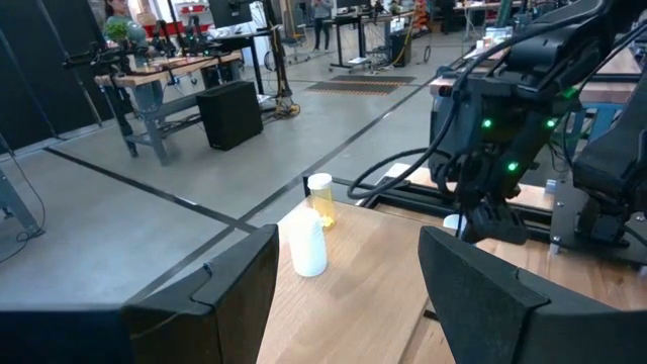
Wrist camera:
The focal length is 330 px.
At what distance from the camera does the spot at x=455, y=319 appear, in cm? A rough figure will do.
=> 8
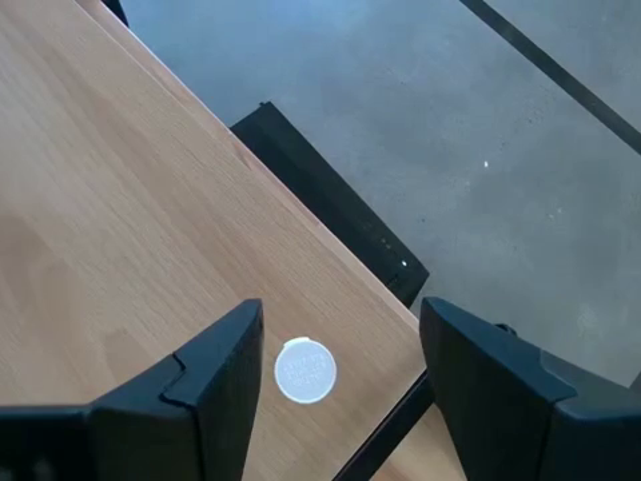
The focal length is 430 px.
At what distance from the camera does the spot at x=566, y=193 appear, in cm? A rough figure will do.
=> 145
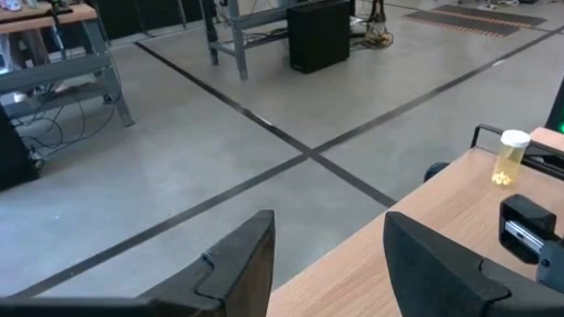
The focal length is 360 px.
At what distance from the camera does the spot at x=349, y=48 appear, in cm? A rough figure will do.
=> 349
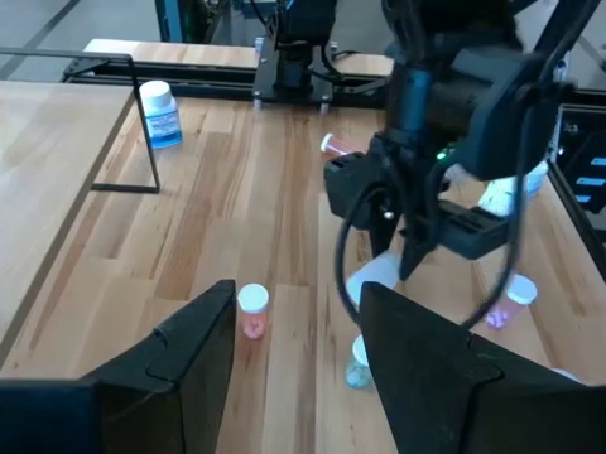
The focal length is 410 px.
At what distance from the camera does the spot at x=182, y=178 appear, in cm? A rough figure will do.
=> 53
